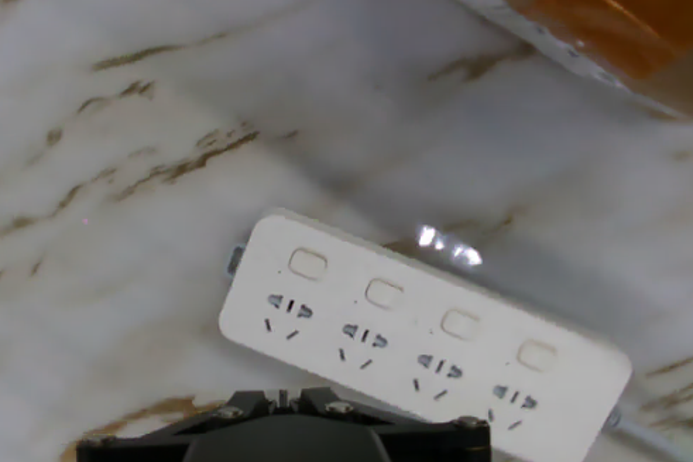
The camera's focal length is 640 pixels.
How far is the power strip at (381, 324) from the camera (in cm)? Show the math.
Actual span ≈ 20.7 cm
Edges: (239, 266), (606, 415)
Apparent span = √((606 - 239)² + (415 - 266)²) = 396 px
Distance from the camera = focal length × actual span / apparent span = 640 × 20.7 / 396 = 33.5 cm
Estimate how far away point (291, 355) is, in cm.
33.8
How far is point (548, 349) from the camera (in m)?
0.328
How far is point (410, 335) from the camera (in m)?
0.332
